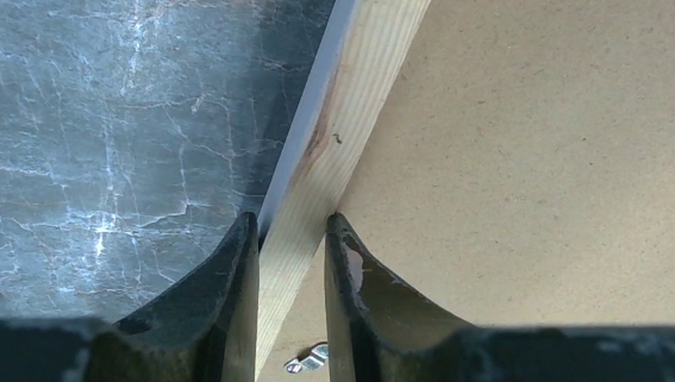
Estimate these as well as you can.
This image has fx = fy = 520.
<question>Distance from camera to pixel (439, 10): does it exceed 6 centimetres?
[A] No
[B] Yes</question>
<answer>B</answer>
